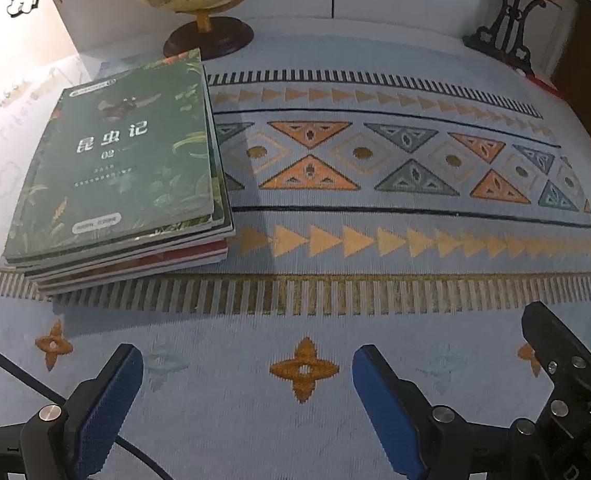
Give me the range from the camera to the surface at x=237, y=190.

~26.6 cm.

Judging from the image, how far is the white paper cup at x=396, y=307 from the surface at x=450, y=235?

I'd need a view that shows the white paper cup, and this one doesn't.

Find a patterned blue table runner. Give the pixel, then the depth in centimeters.

x=352, y=310, 21.8 cm

